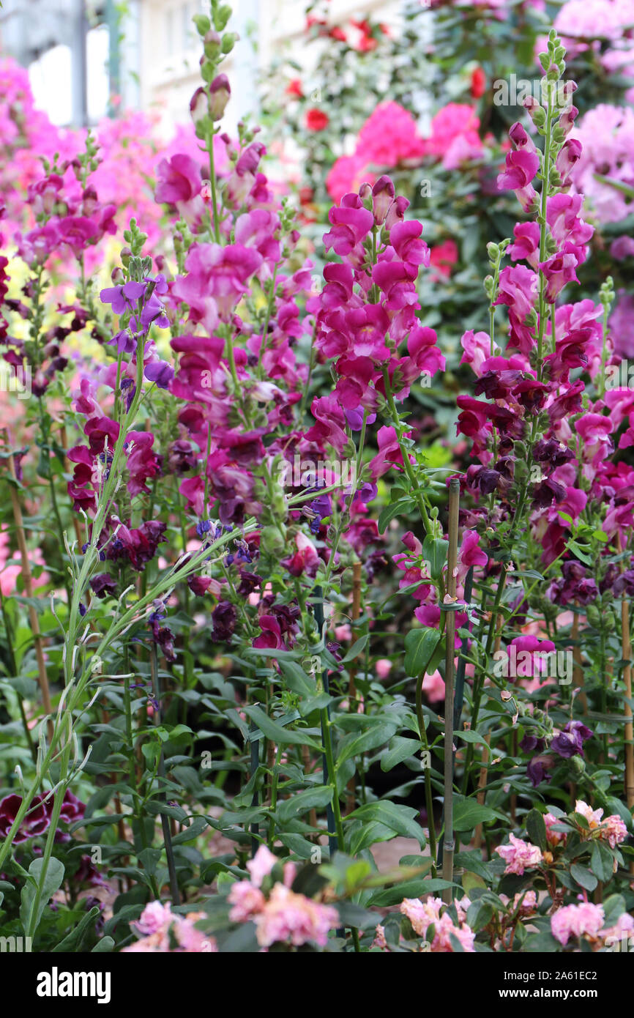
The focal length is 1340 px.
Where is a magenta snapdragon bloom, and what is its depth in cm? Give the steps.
Location: (214, 281)
Endpoints: (189, 320), (243, 245)
Apparent size = sqrt((243 - 189)^2 + (320 - 245)^2) = 92 px
Real size: about 6.1 cm
Distance = focal length * real size / apparent size = 1340 * 6.1 / 92 = 88.8 cm
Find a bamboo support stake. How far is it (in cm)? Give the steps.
Location: (449, 691)
Endpoints: (446, 902), (455, 477)
Apparent size = sqrt((455 - 446)^2 + (902 - 477)^2) = 425 px
Real size: about 32.5 cm
Distance = focal length * real size / apparent size = 1340 * 32.5 / 425 = 102.5 cm
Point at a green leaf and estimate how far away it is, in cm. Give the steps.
Location: (407, 890)
Endpoints: (367, 902), (450, 881)
Apparent size = sqrt((450 - 367)^2 + (902 - 881)^2) = 86 px
Real size: about 6.2 cm
Distance = focal length * real size / apparent size = 1340 * 6.2 / 86 = 96.6 cm
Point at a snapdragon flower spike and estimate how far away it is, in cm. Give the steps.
Location: (370, 312)
Endpoints: (373, 474), (383, 177)
Apparent size = sqrt((383 - 373)^2 + (474 - 177)^2) = 297 px
Real size: about 22.7 cm
Distance = focal length * real size / apparent size = 1340 * 22.7 / 297 = 102.4 cm
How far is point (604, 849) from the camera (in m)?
1.04
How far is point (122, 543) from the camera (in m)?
1.12
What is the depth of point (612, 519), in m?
1.20
